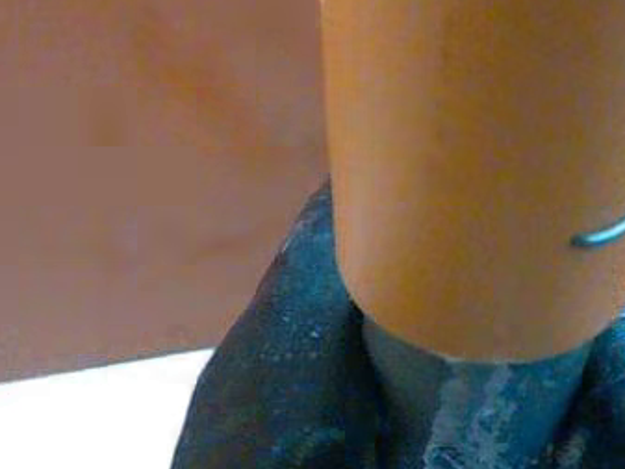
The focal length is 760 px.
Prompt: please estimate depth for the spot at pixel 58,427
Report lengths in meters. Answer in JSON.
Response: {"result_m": 0.910}

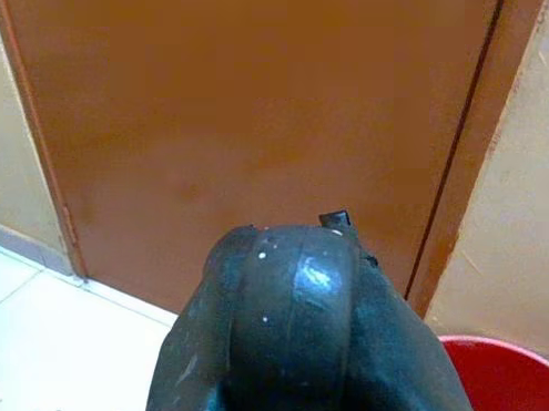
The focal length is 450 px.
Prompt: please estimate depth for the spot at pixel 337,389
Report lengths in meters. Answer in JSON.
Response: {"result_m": 0.058}

